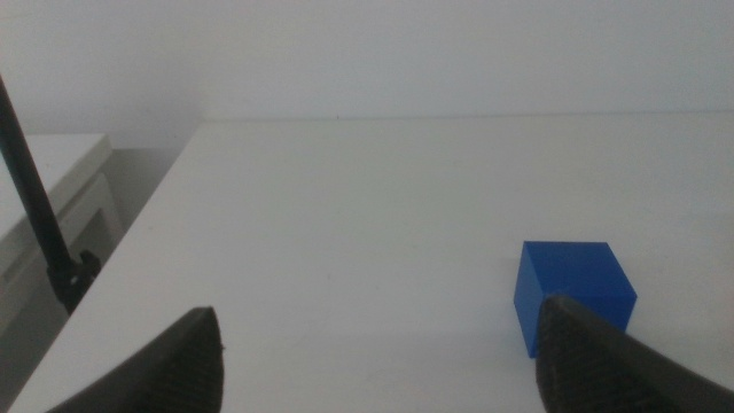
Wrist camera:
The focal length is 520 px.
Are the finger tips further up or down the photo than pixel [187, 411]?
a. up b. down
a.
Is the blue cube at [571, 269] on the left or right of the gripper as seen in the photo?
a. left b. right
b.
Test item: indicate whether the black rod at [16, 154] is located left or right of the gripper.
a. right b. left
b.
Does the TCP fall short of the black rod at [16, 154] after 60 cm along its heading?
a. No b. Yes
a.
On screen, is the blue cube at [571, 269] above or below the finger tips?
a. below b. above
b.
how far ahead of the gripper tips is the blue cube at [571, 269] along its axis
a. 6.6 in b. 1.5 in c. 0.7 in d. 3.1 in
a.
